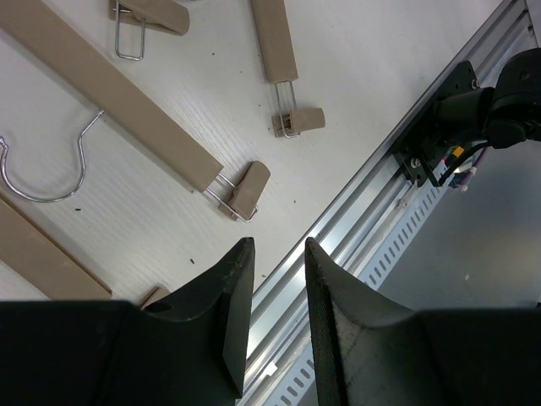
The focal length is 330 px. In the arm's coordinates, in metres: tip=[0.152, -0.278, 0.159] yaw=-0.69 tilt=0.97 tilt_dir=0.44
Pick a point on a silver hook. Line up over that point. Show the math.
Silver hook: at (10, 185)
Going straight down, the gripper lands at: (185, 222)
Offset right in the image ≈ -0.115 m
Offset up in the image ≈ 0.029 m
Image right, in the arm's axes = (cos(yaw), sin(yaw)) = (cos(-0.69), sin(-0.69)) = (0.771, -0.637)
Image up, in the arm's axes = (-sin(yaw), cos(yaw)) = (0.637, 0.771)
Move = offset right * image right + offset up * image up = -0.115 * (0.771, -0.637) + 0.029 * (0.637, 0.771) = (-0.070, 0.096) m
Target = tip + move = (0.152, -0.278) + (-0.070, 0.096) = (0.082, -0.182) m
Length of the move = sqrt((-0.070)^2 + 0.096^2) = 0.119 m
Lined up before the move (within 0.02 m)? 0.119 >= 0.02, so no
